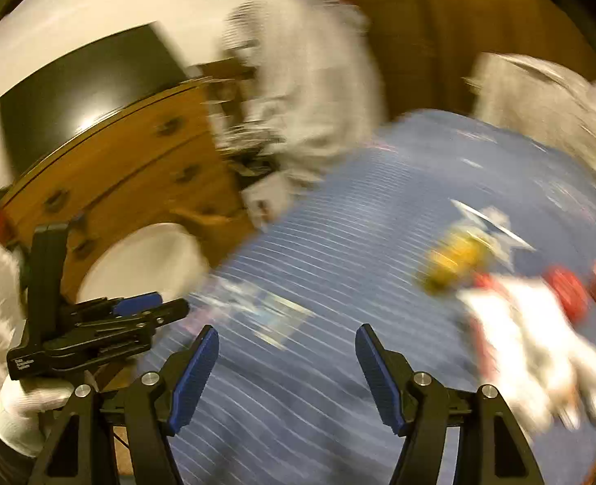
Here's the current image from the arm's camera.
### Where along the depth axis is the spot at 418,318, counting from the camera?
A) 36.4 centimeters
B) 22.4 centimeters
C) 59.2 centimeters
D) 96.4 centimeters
B)

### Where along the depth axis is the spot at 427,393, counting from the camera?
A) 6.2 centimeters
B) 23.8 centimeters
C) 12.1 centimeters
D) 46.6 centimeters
A)

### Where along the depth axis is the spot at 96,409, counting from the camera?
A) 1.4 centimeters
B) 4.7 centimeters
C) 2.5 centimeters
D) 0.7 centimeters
B)

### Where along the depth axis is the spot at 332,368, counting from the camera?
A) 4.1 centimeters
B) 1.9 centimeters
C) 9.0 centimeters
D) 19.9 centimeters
D)

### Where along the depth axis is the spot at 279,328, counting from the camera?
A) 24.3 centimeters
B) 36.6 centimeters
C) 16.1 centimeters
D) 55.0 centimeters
A)

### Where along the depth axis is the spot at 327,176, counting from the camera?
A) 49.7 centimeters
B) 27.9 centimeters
A)

